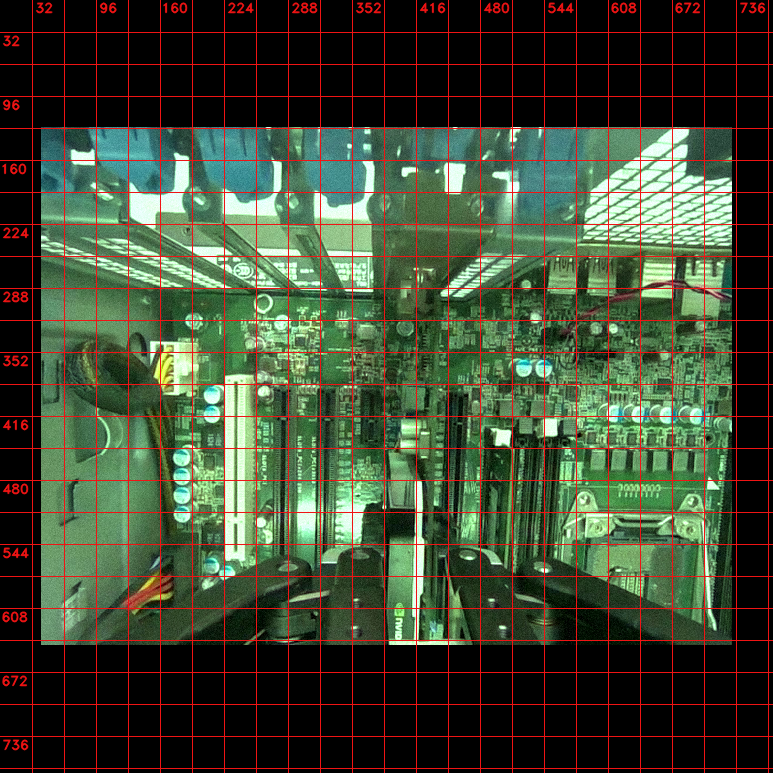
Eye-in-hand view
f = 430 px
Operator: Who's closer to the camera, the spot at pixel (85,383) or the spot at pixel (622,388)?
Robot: spot at pixel (85,383)
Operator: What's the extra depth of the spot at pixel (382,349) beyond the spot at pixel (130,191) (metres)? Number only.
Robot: 0.113
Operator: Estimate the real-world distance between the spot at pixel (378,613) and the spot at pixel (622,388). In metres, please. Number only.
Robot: 0.180
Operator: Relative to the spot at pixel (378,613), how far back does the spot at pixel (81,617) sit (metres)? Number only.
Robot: 0.076
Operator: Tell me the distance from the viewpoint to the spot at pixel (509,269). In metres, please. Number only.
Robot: 0.128
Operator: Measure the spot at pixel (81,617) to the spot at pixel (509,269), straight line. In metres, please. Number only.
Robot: 0.194
